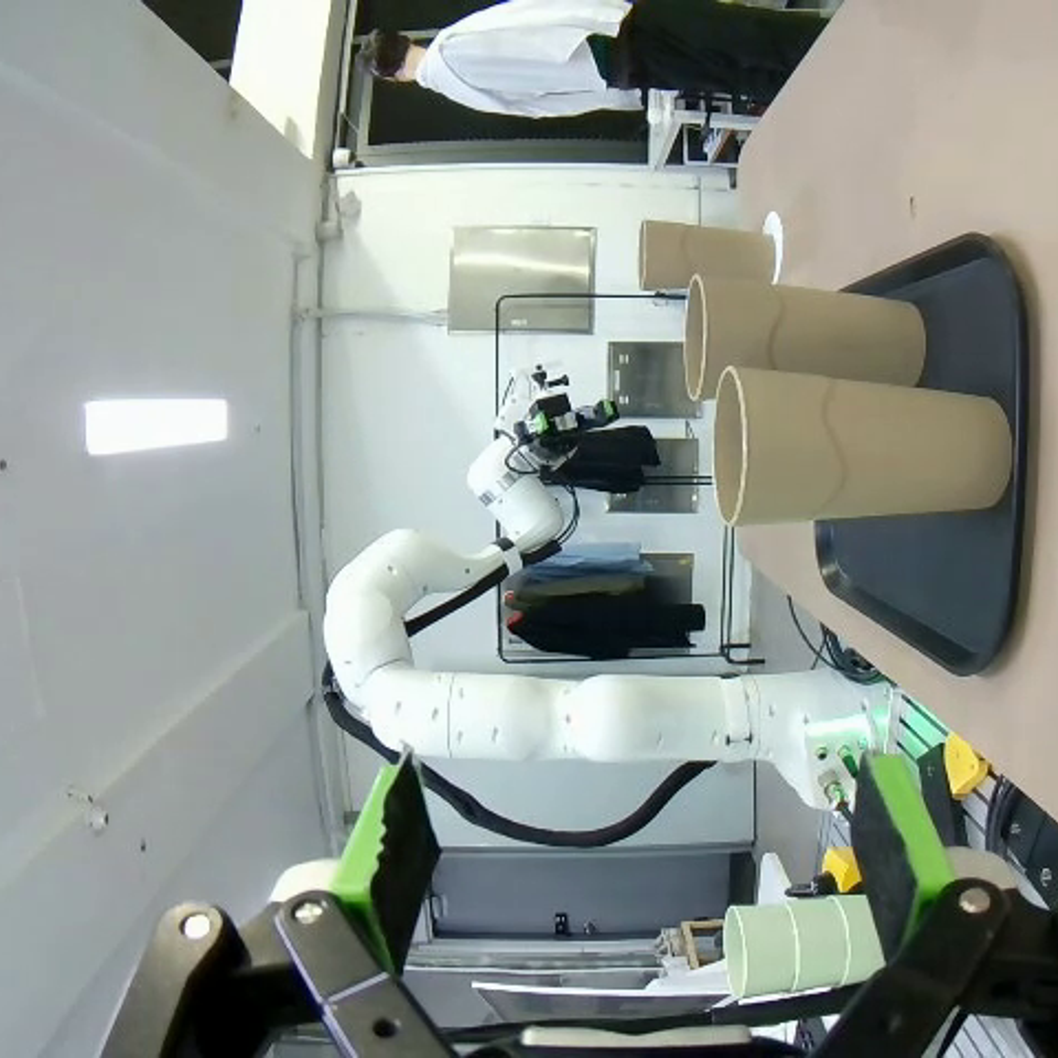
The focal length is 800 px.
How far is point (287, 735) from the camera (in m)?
3.627
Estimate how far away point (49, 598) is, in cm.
186.2
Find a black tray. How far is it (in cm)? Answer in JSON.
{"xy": [935, 578], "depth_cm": 50.7}
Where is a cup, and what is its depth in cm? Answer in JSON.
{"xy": [812, 446], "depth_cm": 38.9}
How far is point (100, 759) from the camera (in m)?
2.059
